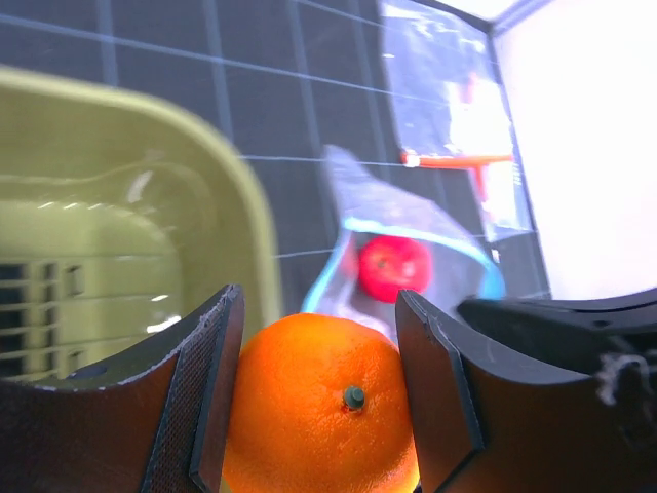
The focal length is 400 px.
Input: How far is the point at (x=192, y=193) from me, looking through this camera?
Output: 27.3 centimetres
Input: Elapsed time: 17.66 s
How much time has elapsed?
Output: 17.66 s
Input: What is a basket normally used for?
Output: Holding or carrying items
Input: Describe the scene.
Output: A gripper holds a round orange fruit with a small green stem spot close to the camera. To the left is a yellow-green plastic basket with slots in its base, and behind is a clear bag with a blue rim and a round red item inside. Everything sits on a dark surface marked with a light grid, with another clear plastic bag that has an orange-red strip farther back.
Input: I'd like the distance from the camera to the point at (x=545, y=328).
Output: 22.5 centimetres
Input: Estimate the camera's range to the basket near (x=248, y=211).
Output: 23.1 centimetres
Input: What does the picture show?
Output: It shows a close-up view of a gripper grasping a round orange fruit above a dark gridded surface, near a plastic container and clear bags.
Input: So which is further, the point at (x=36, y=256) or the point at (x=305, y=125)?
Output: The point at (x=305, y=125)
